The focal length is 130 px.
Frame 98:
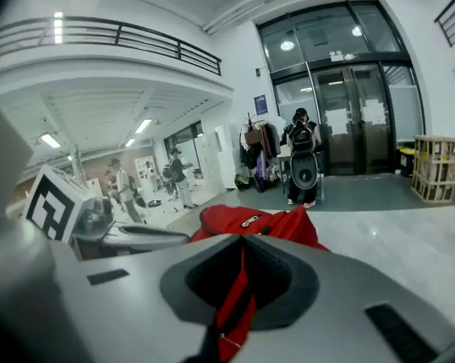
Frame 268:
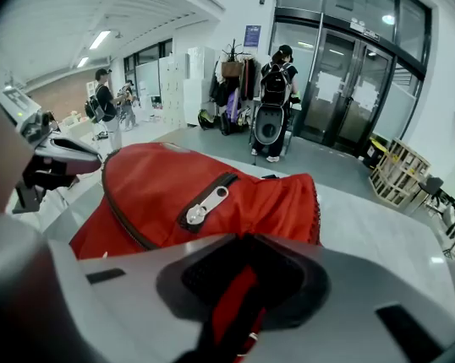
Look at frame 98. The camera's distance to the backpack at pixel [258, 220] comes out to 30 centimetres.
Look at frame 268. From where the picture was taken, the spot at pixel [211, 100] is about 243 centimetres away.
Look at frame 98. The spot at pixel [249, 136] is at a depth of 246 centimetres.
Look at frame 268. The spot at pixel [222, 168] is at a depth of 16 centimetres.
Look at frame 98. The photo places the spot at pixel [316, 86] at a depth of 192 centimetres.
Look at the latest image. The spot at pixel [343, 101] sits 163 centimetres from the camera.
